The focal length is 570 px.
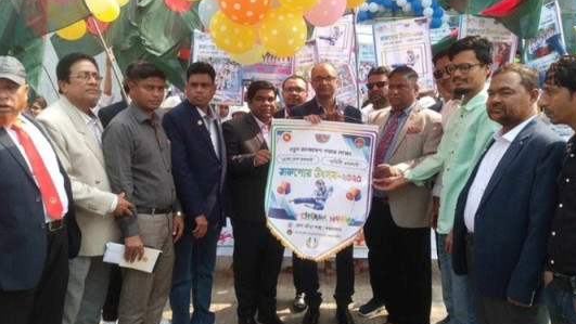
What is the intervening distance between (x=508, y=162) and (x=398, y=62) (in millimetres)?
2959

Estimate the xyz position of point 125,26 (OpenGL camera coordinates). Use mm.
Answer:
(-1943, 1619, -6737)

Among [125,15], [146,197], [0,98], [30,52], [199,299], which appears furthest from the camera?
[125,15]

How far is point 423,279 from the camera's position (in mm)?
4103

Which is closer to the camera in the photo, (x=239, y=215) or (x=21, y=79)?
(x=21, y=79)

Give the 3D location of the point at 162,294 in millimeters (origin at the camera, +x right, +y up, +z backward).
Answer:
(-815, -857, -3683)

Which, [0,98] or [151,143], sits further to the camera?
[151,143]

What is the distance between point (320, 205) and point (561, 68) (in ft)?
6.06

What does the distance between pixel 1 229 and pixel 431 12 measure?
25.0ft

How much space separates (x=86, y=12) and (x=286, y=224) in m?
2.05

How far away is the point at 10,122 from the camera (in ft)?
9.22

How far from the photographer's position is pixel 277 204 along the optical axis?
387 centimetres

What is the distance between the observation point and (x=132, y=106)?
11.6 ft

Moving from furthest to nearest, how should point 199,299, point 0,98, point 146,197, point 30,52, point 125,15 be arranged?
point 125,15, point 30,52, point 199,299, point 146,197, point 0,98

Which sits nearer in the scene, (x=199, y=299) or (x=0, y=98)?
(x=0, y=98)

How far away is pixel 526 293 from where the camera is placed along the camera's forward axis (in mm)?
2510

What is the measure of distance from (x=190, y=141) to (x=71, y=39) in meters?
2.99

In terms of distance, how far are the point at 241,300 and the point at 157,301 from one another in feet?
2.76

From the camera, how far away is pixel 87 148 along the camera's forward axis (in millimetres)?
3279

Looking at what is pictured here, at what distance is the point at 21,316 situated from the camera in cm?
277

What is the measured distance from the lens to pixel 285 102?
458 centimetres

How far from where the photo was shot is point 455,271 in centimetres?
305

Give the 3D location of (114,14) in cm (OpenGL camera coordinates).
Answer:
(-163, 139, -530)
